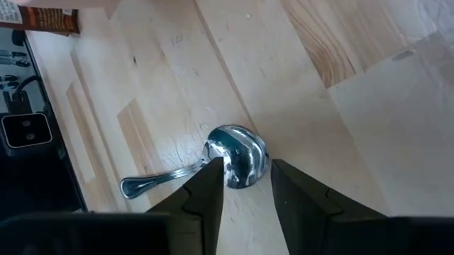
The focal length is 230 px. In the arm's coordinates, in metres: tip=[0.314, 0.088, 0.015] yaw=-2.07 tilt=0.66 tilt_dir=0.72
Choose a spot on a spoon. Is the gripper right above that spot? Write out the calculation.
Spoon: at (237, 157)
Going straight down, the gripper lands at: (274, 155)
Offset right in the picture ≈ -0.015 m
Offset up in the picture ≈ -0.001 m
Picture right, in the arm's axes = (cos(yaw), sin(yaw)) = (cos(-2.07), sin(-2.07)) = (-0.479, -0.878)
Picture up, in the arm's axes = (-sin(yaw), cos(yaw)) = (0.878, -0.479)
Move = offset right * picture right + offset up * picture up = -0.015 * (-0.479, -0.878) + (-0.001) * (0.878, -0.479) = (0.006, 0.014) m
New position = tip + move = (0.314, 0.088) + (0.006, 0.014) = (0.320, 0.102) m
Distance to move = sqrt(0.006^2 + 0.014^2) = 0.015 m
Lined up (within 0.02 m)? 0.015 < 0.02, so yes
